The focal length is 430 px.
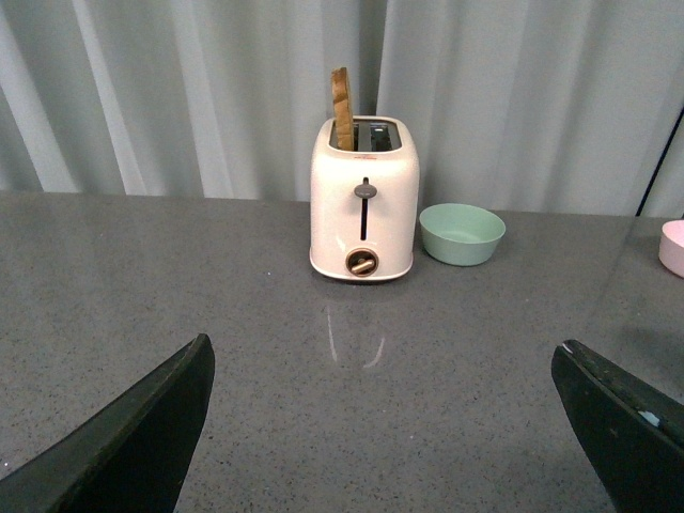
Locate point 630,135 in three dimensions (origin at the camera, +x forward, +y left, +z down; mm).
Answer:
(666, -455, -201)

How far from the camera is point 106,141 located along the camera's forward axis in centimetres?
73.4

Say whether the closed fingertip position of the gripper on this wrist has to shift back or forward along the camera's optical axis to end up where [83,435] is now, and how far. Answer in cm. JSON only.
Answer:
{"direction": "back", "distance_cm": 3.4}

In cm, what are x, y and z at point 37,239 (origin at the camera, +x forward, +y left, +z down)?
(64.4, 46.3, -3.4)

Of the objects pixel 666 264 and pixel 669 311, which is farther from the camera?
pixel 666 264

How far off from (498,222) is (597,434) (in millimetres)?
568

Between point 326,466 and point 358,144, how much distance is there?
372 mm

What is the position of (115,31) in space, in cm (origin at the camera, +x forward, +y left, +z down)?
(62.3, 33.3, -34.1)

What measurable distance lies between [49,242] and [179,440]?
691 mm

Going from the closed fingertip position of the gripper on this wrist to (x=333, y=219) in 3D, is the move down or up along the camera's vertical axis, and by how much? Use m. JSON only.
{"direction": "up", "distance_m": 0.071}

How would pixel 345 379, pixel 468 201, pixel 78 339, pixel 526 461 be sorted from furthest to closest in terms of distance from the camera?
pixel 468 201 > pixel 78 339 > pixel 345 379 > pixel 526 461

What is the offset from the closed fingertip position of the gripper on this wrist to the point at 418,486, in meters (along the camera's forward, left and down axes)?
(0.220, -0.049, 0.149)

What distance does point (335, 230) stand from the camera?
0.50 metres

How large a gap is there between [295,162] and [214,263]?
9.44 inches

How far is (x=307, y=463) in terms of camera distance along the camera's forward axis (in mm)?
337

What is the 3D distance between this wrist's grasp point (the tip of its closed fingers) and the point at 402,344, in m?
0.37

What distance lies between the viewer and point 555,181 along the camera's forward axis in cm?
73.2

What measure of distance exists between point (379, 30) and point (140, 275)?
0.48 meters

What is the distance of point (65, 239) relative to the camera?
64.5cm

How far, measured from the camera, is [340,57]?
616 mm

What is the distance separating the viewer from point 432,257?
0.61 m

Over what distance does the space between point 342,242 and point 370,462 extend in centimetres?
24.7

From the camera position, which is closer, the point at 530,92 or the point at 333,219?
the point at 333,219

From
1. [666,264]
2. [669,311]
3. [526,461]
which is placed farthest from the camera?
[666,264]

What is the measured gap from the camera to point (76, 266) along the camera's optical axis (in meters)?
0.58

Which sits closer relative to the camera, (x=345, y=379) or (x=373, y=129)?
(x=345, y=379)

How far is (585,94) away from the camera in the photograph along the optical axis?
2.114ft
